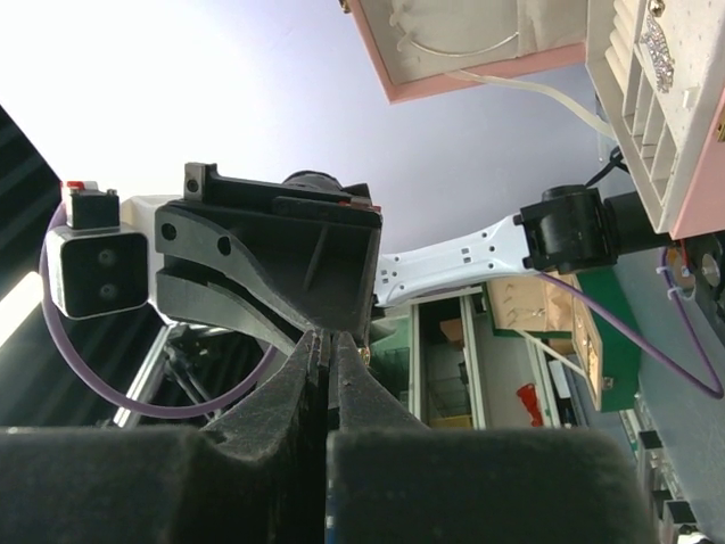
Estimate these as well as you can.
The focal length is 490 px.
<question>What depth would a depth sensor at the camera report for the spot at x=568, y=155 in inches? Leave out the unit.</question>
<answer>30.7</answer>
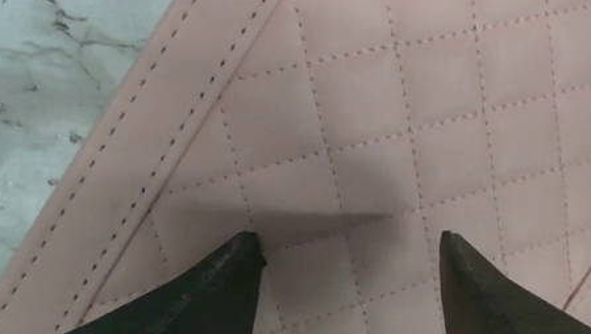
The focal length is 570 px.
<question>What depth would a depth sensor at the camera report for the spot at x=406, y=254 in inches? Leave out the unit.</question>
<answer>6.4</answer>
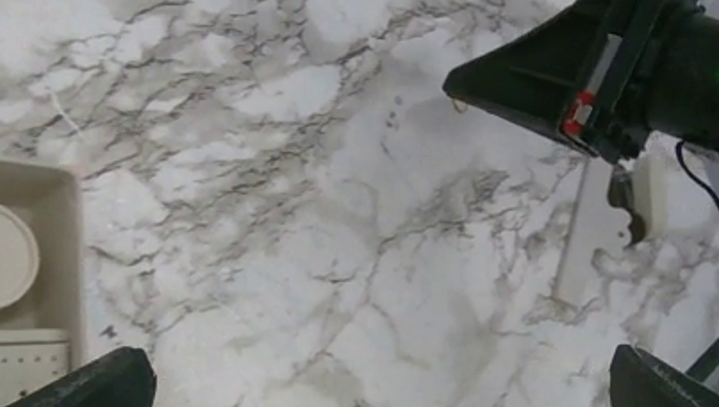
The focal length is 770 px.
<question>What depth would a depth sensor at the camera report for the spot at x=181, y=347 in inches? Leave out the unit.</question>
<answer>13.5</answer>
